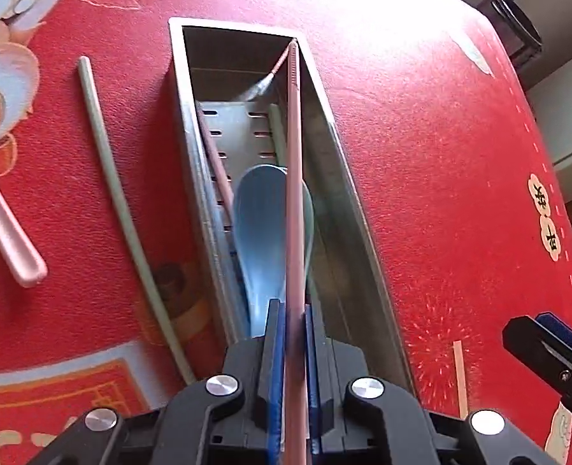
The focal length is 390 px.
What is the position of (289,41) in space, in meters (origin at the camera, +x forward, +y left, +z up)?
(0.249, -0.002, 0.132)

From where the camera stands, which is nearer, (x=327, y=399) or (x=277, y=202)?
(x=327, y=399)

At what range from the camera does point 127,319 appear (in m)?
0.184

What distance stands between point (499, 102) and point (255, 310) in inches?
17.60

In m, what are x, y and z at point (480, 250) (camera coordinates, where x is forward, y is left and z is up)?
(0.323, -0.174, -0.018)

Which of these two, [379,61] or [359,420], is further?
[379,61]

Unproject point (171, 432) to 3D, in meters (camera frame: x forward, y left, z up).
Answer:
(0.066, 0.022, -0.039)

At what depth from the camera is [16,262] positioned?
15.6cm

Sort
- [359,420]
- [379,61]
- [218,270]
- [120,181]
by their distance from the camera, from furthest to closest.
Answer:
1. [379,61]
2. [120,181]
3. [218,270]
4. [359,420]

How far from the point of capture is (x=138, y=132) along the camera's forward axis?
8.61 inches

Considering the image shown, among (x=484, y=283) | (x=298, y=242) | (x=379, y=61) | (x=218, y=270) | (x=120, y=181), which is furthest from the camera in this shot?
(x=379, y=61)

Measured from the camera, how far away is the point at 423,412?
0.073 meters

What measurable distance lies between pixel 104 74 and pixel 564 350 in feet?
0.972

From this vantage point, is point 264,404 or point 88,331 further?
point 88,331

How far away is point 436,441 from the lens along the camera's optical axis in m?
0.071

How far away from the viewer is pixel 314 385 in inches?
3.38

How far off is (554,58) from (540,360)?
2110 mm

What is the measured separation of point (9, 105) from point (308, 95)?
192 millimetres

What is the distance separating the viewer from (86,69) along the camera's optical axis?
8.16 inches

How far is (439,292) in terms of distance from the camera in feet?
0.928

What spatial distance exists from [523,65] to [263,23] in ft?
3.918

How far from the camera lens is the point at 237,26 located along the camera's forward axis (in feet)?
0.748
